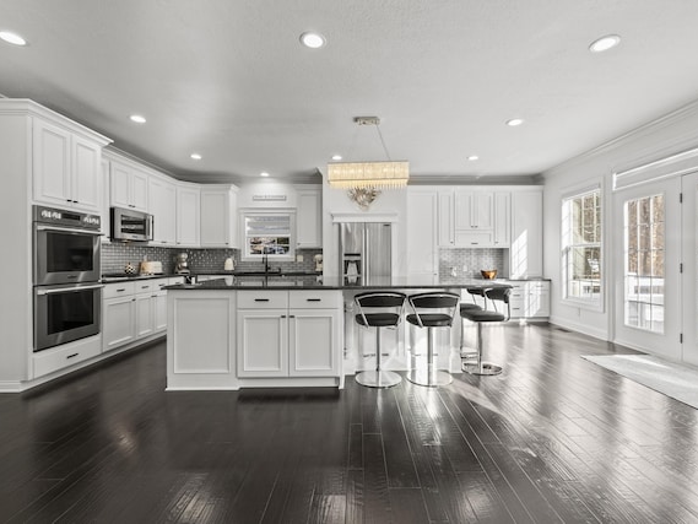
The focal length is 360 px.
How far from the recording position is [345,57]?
2.75 meters

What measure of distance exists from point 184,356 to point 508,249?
224 inches

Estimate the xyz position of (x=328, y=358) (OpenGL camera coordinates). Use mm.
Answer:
(-180, -868, -3216)

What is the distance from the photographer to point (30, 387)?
11.0 feet

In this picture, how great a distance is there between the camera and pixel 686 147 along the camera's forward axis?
12.0 feet

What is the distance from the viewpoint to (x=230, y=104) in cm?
366

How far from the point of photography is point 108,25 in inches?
95.6

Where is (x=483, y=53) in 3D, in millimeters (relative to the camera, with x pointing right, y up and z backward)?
(1025, 1576, -2672)

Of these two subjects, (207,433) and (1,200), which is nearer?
(207,433)

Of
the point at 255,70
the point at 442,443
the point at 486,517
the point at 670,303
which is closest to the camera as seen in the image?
the point at 486,517

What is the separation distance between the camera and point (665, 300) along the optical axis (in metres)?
3.98

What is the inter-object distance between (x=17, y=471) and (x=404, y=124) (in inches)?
166

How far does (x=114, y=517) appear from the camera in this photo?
5.39 ft

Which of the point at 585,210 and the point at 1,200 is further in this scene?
the point at 585,210

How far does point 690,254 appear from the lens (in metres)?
3.68

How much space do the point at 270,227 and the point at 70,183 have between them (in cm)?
349

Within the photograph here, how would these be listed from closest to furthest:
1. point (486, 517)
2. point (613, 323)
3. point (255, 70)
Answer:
point (486, 517)
point (255, 70)
point (613, 323)

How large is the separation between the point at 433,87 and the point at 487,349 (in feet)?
10.5

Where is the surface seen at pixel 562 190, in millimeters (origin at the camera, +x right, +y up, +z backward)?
(3620, 1203, -5929)

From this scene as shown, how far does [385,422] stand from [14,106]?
4071 mm

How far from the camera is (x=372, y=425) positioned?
2.49 metres

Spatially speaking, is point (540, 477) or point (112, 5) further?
point (112, 5)

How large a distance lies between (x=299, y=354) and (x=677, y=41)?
3.74m
